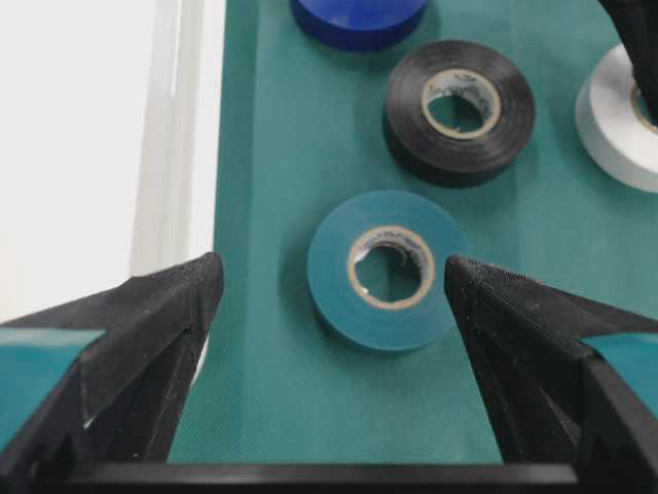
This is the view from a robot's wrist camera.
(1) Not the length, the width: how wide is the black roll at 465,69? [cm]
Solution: 6.9 cm.
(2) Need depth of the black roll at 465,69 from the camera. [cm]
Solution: 31.2 cm.
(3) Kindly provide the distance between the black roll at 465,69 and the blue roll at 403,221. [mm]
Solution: 84 mm.
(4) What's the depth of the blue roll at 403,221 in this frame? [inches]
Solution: 11.3 in.
